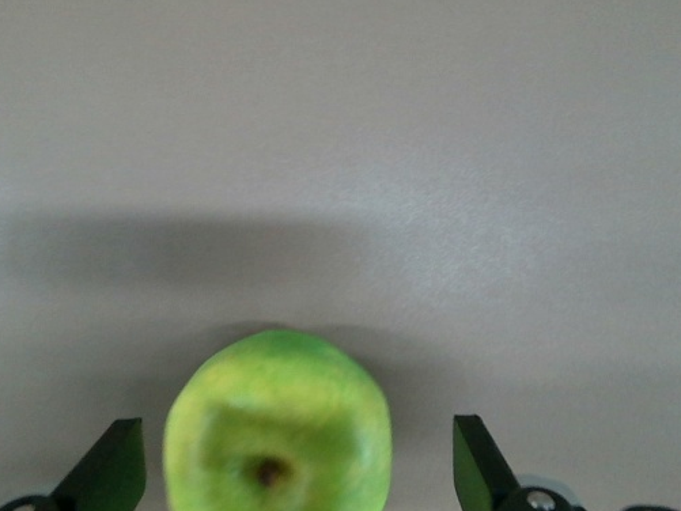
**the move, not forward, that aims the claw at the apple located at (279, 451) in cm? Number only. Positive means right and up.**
(-0.6, -0.9)

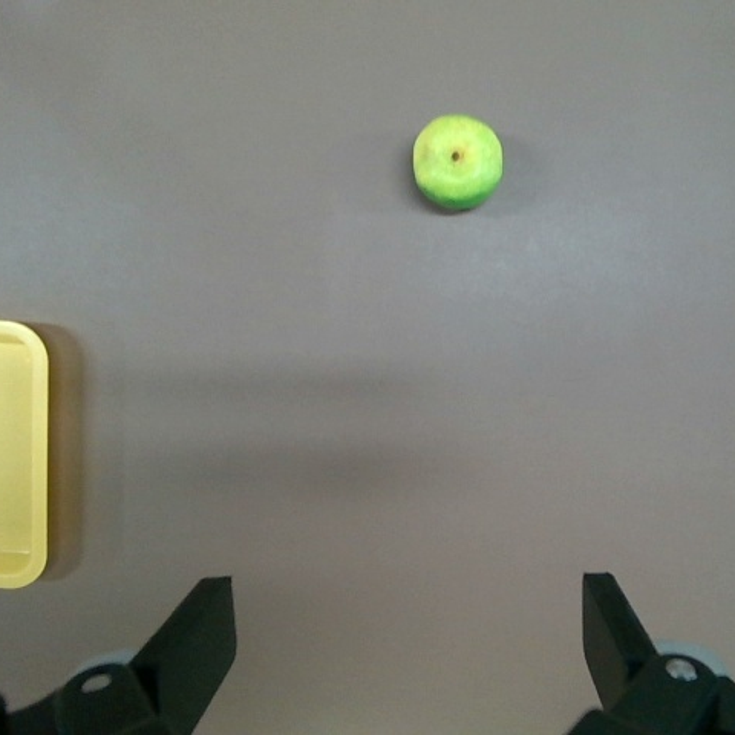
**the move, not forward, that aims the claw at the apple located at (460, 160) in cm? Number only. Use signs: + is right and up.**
(2.5, 19.8)

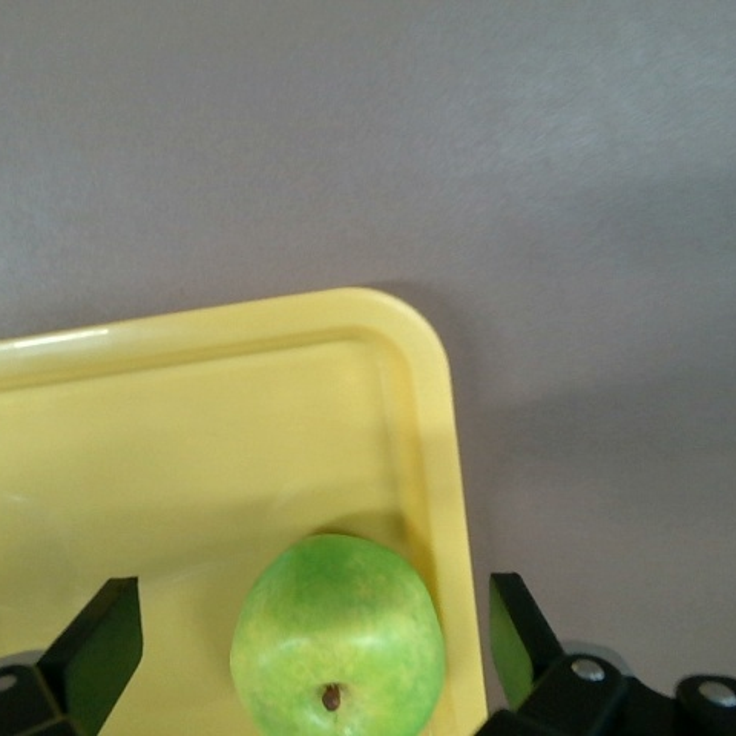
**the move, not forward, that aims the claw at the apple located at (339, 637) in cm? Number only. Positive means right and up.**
(0.6, -3.4)

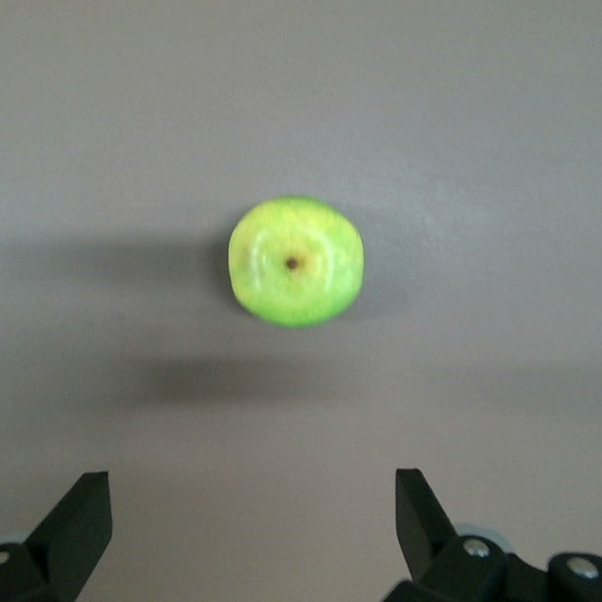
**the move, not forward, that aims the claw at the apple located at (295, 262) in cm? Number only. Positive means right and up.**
(1.7, 6.9)

